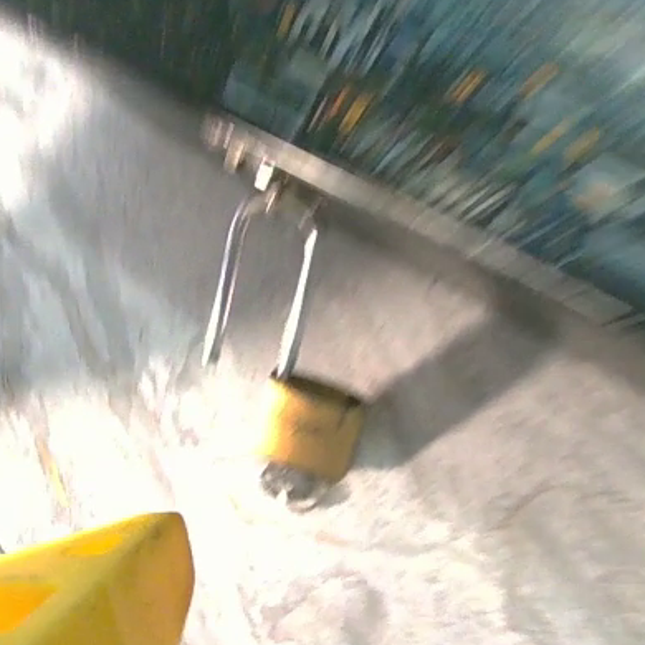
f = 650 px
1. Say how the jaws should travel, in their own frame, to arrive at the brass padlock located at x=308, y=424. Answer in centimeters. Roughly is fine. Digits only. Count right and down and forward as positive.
[-3, 4, 8]
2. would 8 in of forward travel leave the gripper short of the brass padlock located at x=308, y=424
No
